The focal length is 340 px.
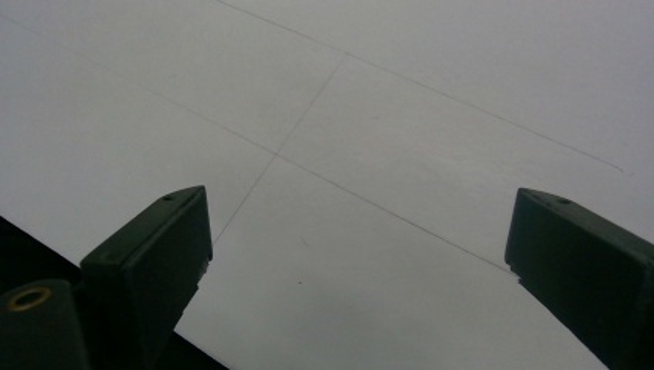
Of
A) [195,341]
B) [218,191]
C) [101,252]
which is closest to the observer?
[101,252]

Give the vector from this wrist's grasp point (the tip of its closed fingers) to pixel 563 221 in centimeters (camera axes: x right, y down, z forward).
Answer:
(4.6, 0.2, -3.5)

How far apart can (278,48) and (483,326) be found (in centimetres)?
21.5

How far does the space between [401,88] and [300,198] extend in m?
0.103

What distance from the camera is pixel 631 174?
0.202 meters

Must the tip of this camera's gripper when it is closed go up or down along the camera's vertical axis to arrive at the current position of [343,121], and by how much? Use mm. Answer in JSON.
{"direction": "up", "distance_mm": 47}

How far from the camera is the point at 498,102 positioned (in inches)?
8.73

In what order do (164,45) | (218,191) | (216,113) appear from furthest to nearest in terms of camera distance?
(164,45), (216,113), (218,191)

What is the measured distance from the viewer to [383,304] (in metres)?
0.172

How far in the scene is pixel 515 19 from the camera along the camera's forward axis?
0.826 ft

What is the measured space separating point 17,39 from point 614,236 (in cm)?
35.0

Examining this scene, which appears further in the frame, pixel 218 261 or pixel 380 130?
pixel 380 130

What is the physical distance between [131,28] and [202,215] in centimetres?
23.1

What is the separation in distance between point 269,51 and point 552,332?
23.9 centimetres

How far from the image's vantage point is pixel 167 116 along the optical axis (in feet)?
0.708

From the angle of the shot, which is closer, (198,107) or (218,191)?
(218,191)

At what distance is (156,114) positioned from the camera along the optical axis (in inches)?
8.51

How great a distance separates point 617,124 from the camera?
216 millimetres

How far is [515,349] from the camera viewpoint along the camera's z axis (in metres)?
0.164

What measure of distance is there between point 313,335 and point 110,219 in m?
0.130

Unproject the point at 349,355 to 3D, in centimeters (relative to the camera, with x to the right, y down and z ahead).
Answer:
(1.1, 8.3, 16.2)

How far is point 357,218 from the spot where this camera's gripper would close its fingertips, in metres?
0.079

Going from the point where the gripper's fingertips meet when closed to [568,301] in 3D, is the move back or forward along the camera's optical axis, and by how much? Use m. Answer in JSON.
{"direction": "back", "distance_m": 0.036}

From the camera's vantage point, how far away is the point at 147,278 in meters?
0.062

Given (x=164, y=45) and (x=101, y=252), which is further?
(x=164, y=45)

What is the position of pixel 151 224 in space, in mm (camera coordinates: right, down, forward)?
(-36, 8, 69)

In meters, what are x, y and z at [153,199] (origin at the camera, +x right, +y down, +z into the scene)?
(-0.099, 0.009, 0.192)
